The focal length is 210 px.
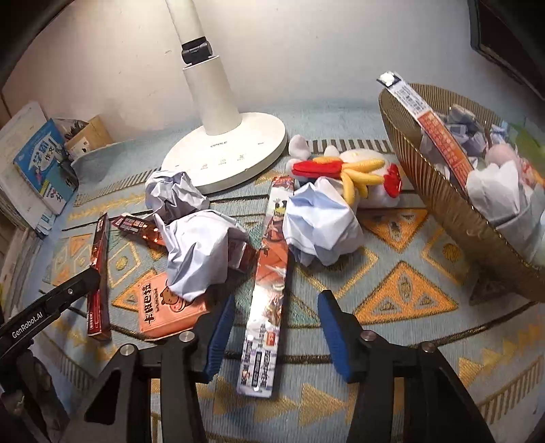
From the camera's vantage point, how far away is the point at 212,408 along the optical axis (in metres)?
0.097

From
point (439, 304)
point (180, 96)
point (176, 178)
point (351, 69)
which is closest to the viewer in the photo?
point (439, 304)

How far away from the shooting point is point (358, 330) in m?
0.079

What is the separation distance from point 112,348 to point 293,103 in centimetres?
37.6

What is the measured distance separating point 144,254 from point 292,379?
0.167 m

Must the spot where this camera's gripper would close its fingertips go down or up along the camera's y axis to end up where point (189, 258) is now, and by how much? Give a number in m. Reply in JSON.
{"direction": "up", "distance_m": 0.027}

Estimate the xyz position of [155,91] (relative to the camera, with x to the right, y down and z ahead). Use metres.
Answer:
(-0.201, -0.250, 0.242)

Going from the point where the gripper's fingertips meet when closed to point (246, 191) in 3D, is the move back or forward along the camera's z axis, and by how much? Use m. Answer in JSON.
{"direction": "forward", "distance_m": 0.061}

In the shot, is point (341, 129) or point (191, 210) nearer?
point (191, 210)

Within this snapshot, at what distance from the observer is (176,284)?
0.364ft

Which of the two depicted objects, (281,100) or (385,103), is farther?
(281,100)

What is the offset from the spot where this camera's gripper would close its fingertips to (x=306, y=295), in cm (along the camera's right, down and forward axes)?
(1.9, -0.2, 0.0)

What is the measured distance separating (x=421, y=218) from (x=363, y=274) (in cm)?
7.5

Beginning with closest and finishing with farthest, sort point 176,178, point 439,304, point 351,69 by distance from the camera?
1. point 439,304
2. point 176,178
3. point 351,69

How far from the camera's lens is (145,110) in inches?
10.62

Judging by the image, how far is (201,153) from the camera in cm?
21.6

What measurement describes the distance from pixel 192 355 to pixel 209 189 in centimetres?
15.5

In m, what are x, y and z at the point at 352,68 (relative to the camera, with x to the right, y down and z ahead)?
(0.110, -0.244, 0.206)

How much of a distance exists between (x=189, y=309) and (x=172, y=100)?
0.334 metres

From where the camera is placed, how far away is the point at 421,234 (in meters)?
0.135

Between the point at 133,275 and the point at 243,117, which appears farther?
the point at 243,117

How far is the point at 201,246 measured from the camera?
11.0 centimetres

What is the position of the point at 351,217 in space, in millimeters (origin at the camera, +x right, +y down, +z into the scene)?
(40, -13, 106)

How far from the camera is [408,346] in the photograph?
98 mm

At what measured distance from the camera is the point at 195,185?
18.4 centimetres

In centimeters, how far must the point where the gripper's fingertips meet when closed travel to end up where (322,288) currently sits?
3.0

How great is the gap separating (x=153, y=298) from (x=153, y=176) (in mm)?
102
